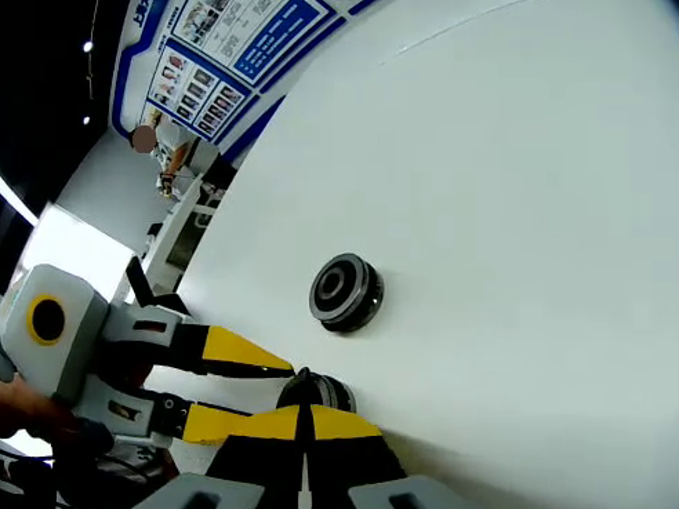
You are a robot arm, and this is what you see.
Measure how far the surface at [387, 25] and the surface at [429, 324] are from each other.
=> about 26.0 in
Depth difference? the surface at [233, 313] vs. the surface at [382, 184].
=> about 2.7 in
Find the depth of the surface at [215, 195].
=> about 79.6 in
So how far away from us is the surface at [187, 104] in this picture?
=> about 104.2 in
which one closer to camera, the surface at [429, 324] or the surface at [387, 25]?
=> the surface at [429, 324]
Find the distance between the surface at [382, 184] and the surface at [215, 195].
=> about 82.1 in
